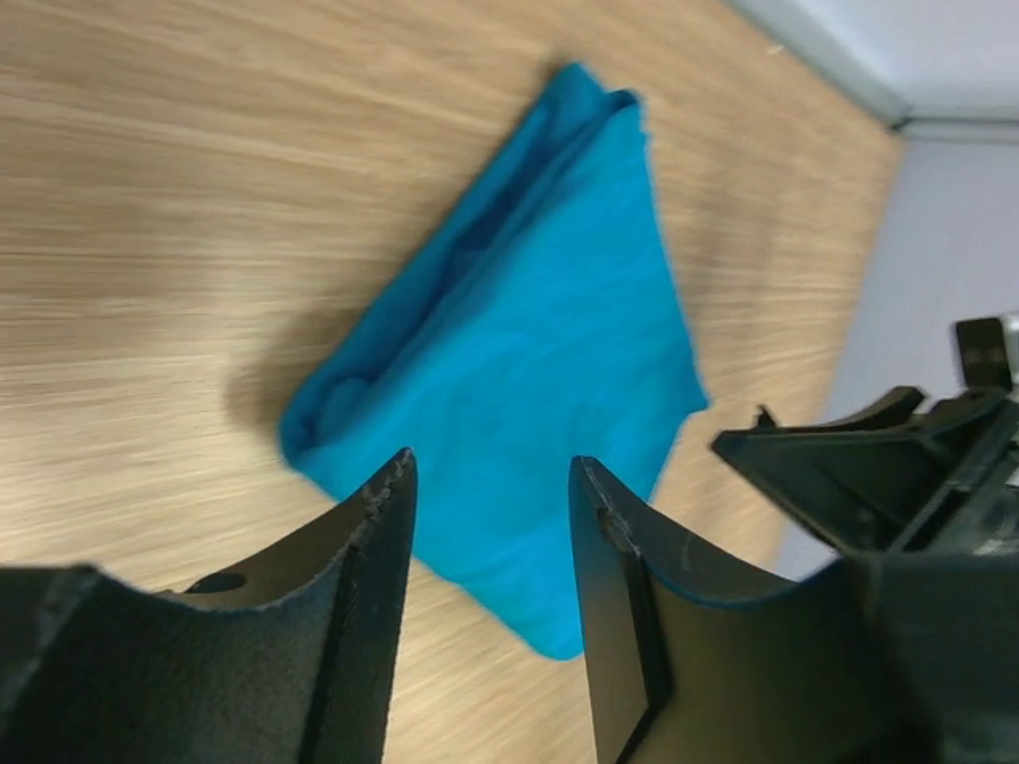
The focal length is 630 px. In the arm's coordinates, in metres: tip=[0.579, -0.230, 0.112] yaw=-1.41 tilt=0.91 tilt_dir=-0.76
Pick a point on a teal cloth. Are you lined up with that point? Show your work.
Teal cloth: at (526, 349)
Where the gripper would land if it went straight down: (300, 369)
Error right in the image: about 0.085 m
Error up in the image: about -0.008 m, ignoring height (the point only appears above the landing spot because of the viewpoint)
Image right, in the arm's axes = (cos(yaw), sin(yaw)) = (cos(-1.41), sin(-1.41)) = (0.160, -0.987)
Image up, in the arm's axes = (-sin(yaw), cos(yaw)) = (0.987, 0.160)
Move = error right * image right + error up * image up = 0.085 * (0.160, -0.987) + (-0.008) * (0.987, 0.160) = (0.006, -0.085) m
Target = tip + move = (0.579, -0.230) + (0.006, -0.085) = (0.585, -0.315) m
Distance to move = sqrt(0.006^2 + (-0.085)^2) = 0.085 m
Lined up (within 0.02 m)? 0.085 >= 0.02, so no
